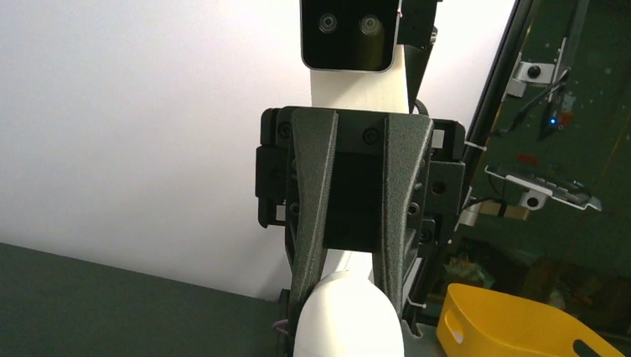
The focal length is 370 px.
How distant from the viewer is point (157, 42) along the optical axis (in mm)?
684

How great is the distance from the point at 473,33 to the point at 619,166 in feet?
9.10

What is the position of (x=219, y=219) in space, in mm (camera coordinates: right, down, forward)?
(-201, 87, 766)

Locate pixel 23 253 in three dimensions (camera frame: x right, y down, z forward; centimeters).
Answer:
(-55.5, 14.3, 68.7)

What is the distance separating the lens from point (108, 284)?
66.5 centimetres

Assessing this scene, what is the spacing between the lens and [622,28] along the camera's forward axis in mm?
2420

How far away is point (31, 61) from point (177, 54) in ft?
0.89

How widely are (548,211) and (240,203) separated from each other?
2812 mm

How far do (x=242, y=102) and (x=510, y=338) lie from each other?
0.78 m

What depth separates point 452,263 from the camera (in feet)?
9.50

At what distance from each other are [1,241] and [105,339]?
0.42m

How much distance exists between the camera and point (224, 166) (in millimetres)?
741

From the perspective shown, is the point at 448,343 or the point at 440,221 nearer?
the point at 440,221

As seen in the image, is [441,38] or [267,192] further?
[441,38]

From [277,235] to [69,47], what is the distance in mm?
537

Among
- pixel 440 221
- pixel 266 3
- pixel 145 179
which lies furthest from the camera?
pixel 145 179

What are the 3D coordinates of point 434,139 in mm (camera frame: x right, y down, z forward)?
(61, -20, 186)

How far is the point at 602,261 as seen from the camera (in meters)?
2.89

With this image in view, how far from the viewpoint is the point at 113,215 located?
752 mm

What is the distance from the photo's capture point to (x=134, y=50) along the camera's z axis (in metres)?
0.69

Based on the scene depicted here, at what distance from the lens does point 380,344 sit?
0.08 meters

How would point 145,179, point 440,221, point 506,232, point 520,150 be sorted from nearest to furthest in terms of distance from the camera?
point 440,221 < point 145,179 < point 520,150 < point 506,232

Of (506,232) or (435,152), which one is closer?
(435,152)
